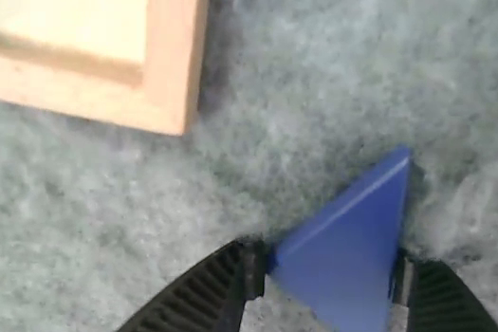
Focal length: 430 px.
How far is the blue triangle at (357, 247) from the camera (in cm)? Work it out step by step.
Physical size ≈ 3.2 cm
Opposite edges: (284, 238), (398, 253)
Apparent size = √((398 − 284)² + (253 − 238)²) = 115 px
Depth = focal length × physical size / apparent size = 430 × 3.2 / 115 = 12.0 cm
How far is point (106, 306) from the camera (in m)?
0.140
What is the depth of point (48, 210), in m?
0.123
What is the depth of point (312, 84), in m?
0.103
